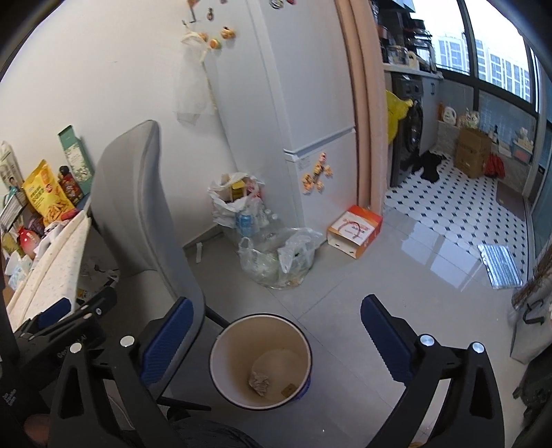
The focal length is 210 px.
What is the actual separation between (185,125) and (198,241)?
739 mm

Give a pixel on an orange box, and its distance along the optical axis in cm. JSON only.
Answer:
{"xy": [355, 231], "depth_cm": 104.8}

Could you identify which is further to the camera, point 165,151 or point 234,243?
point 234,243

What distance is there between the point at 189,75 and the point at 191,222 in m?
0.858

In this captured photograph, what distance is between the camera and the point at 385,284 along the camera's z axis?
0.916 m

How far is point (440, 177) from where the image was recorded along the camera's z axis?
142.2 centimetres

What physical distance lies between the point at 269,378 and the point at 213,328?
17.97 inches

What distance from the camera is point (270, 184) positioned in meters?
1.015

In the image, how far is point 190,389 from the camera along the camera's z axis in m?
0.701

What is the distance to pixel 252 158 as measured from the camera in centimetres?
99.8

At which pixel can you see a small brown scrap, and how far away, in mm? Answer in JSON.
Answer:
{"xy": [288, 389], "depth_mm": 528}

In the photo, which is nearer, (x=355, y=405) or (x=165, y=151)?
(x=355, y=405)

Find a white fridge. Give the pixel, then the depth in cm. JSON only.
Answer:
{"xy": [311, 103], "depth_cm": 68.4}

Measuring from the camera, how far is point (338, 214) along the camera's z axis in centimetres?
113.9

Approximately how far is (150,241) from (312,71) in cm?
77.8

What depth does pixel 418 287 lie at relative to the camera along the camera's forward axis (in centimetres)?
85.0

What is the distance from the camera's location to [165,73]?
2.324 feet

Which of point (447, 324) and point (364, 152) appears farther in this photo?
point (364, 152)

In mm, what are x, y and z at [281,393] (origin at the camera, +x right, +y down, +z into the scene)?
(17, 488, 529)

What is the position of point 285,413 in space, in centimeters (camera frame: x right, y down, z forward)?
(3.5, 67.5, 60.1)
